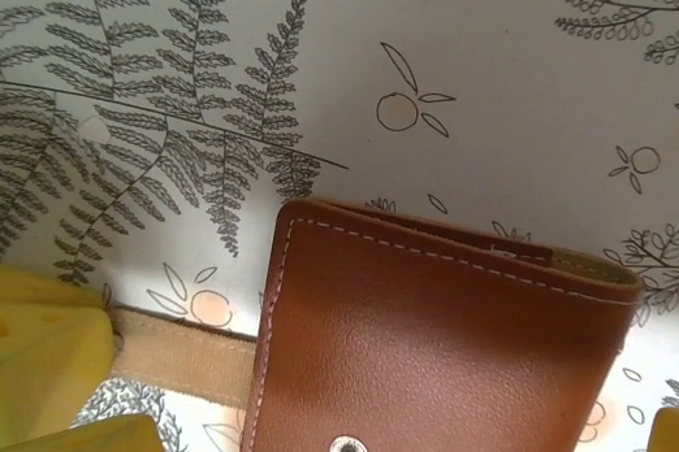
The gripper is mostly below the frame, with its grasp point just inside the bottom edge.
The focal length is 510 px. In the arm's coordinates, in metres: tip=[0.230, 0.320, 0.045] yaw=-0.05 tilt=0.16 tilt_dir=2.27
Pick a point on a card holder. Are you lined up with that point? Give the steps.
Card holder: at (435, 357)
Going straight down, the gripper lands at: (411, 392)
Error right in the picture ≈ 0.005 m
Error up in the picture ≈ 0.008 m
Picture right, in the arm's axes = (cos(yaw), sin(yaw)) = (cos(-0.05), sin(-0.05)) = (0.999, -0.050)
Picture up, in the arm's axes = (-sin(yaw), cos(yaw)) = (0.050, 0.999)
Move = error right · picture right + error up · picture up = 0.005 · (0.999, -0.050) + 0.008 · (0.050, 0.999) = (0.005, 0.008) m
Target = tip + move = (0.230, 0.320) + (0.005, 0.008) = (0.235, 0.328) m
Length of the move = √(0.005² + 0.008²) = 0.009 m
Lined up (within 0.02 m)? 0.009 < 0.02, so yes
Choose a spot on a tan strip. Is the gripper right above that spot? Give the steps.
Tan strip: at (171, 355)
Going straight down, the gripper lands at: (411, 392)
Error right in the picture ≈ -0.064 m
Error up in the picture ≈ -0.006 m (measured in the arm's xy plane; from this camera angle, the point appears above the landing spot)
Picture right, in the arm's axes = (cos(yaw), sin(yaw)) = (cos(-0.05), sin(-0.05)) = (0.999, -0.050)
Picture up, in the arm's axes = (-sin(yaw), cos(yaw)) = (0.050, 0.999)
Move = error right · picture right + error up · picture up = -0.064 · (0.999, -0.050) + (-0.006) · (0.050, 0.999) = (-0.064, -0.003) m
Target = tip + move = (0.230, 0.320) + (-0.064, -0.003) = (0.166, 0.317) m
Length of the move = √((-0.064)² + (-0.003)²) = 0.064 m
Lined up (within 0.02 m)? 0.064 ≥ 0.02, so no
